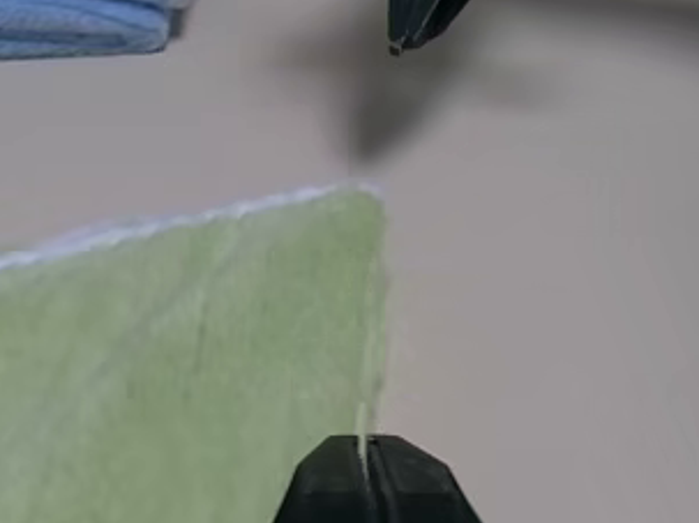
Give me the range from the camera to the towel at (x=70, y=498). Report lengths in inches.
7.5 in, roughly.
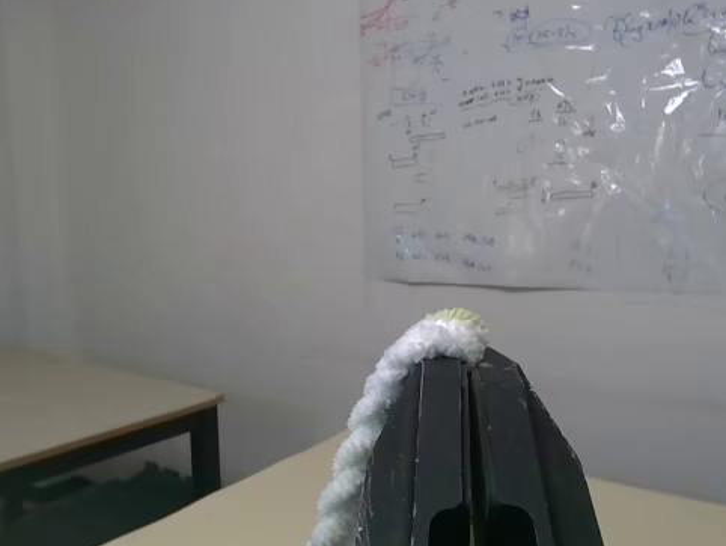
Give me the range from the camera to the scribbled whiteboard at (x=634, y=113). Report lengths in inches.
43.8 in, roughly.
